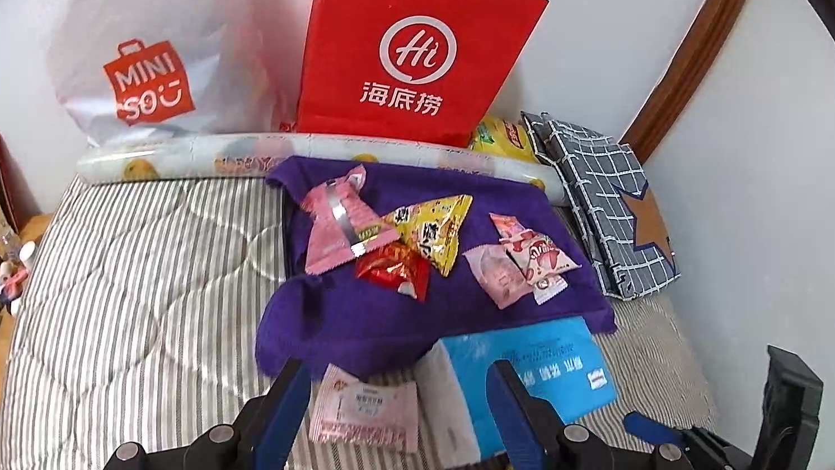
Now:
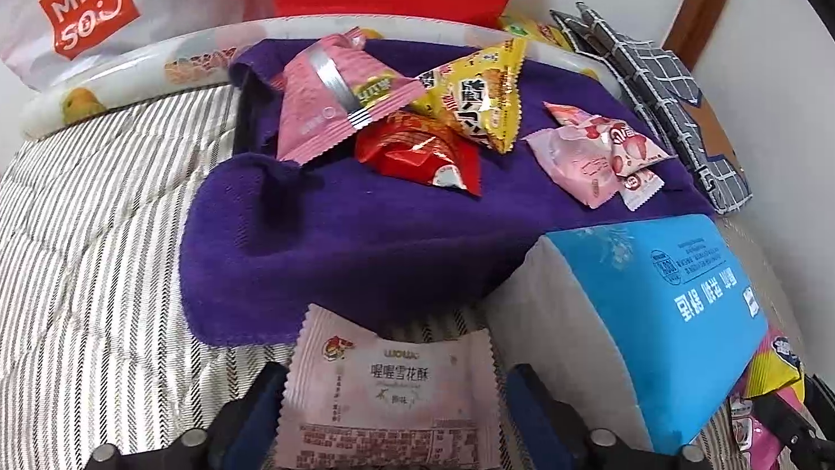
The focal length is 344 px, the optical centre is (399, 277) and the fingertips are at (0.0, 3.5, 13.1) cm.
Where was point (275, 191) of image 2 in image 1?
[309, 294]
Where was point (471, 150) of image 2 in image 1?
[425, 268]
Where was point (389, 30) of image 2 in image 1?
[383, 155]
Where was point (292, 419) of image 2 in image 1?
[318, 417]
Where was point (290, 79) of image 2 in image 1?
[314, 209]
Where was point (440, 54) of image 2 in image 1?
[417, 184]
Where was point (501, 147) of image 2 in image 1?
[443, 270]
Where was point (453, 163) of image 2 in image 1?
[410, 281]
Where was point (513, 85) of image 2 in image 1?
[457, 230]
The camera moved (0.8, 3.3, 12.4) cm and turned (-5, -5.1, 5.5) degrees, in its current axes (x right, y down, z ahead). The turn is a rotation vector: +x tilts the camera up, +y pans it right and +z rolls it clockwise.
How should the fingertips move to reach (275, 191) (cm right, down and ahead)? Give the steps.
Match in image 1: (309, 294)
Lens distortion: too large to triangulate
Depth by eye ≈ 13.7 cm
Right of the camera ≈ -5.3 cm
Down from the camera ≈ -3.7 cm
From the fingertips = (right, down, depth) - fingertips = (-5.3, -3.7, 13.7) - (0.0, 3.5, 13.1) = (-5.3, -7.2, 0.6) cm
Would the fingertips close on that exact spot? no
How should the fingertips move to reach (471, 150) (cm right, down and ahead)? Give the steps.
Match in image 1: (425, 268)
Lens distortion: too large to triangulate
Depth by eye ≈ 18.5 cm
Right of the camera ≈ 4.1 cm
Down from the camera ≈ -7.3 cm
From the fingertips = (right, down, depth) - fingertips = (4.1, -7.3, 18.5) - (0.0, 3.5, 13.1) = (4.1, -10.8, 5.4) cm
Would the fingertips close on that exact spot? no
